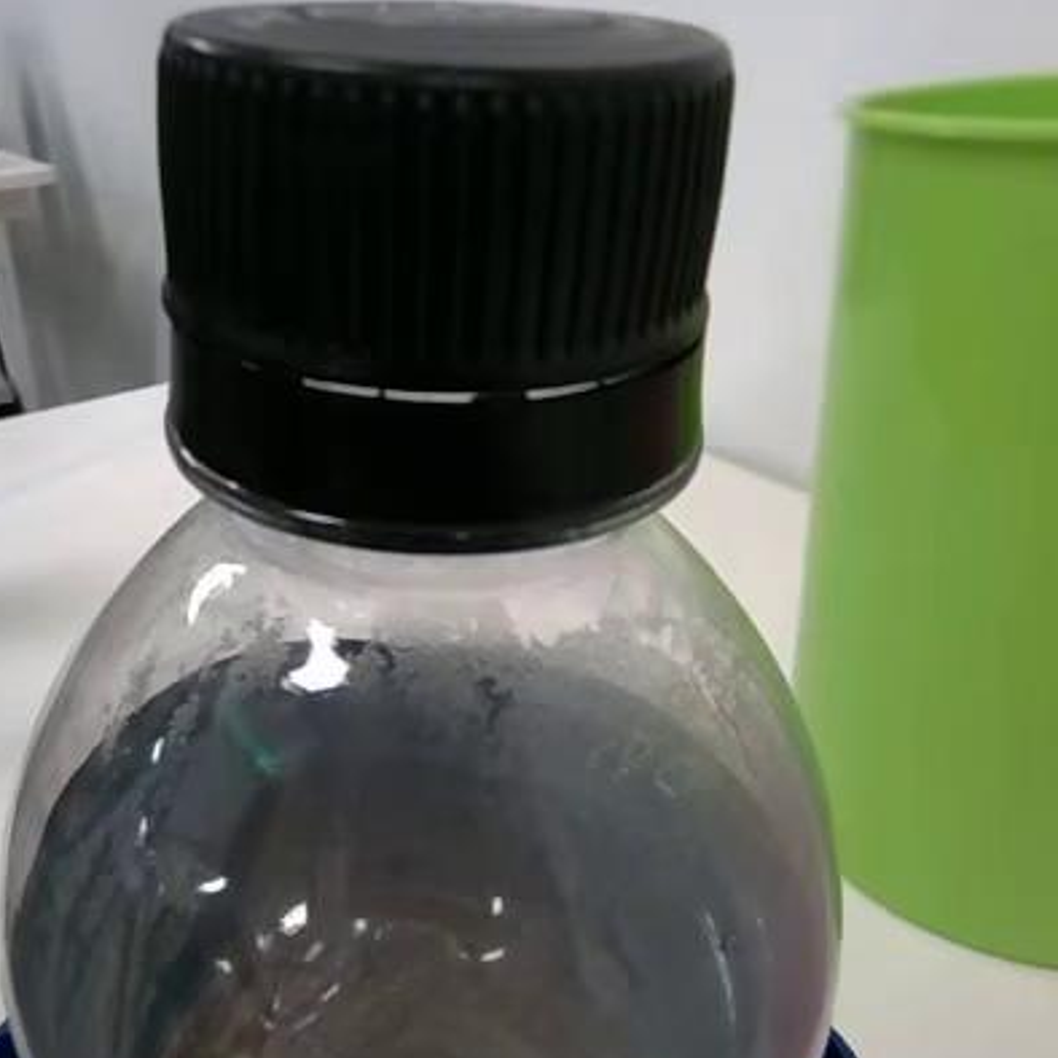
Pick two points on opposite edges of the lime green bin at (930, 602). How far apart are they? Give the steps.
Physical size ≈ 25.2 cm
Opposite edges: (927, 87), (927, 927)
Size in the image = 927 − 87 = 840 px
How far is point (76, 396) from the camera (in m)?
2.329
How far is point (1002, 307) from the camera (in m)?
0.231
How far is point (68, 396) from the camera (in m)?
2.419
